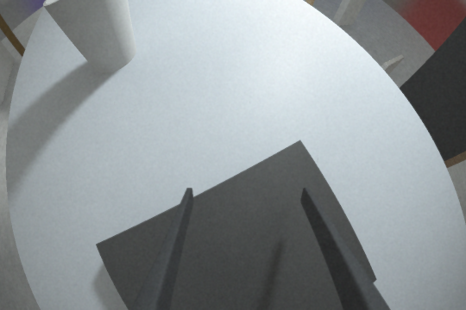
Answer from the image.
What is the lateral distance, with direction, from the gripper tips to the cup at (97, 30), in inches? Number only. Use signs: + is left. +5.2
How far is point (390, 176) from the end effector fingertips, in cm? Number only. 17.1
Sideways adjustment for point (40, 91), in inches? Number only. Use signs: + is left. +10.8
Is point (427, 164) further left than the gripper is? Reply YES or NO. NO
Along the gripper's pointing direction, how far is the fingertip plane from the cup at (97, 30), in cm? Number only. 7.2
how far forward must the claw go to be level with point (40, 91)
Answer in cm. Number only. 10.7
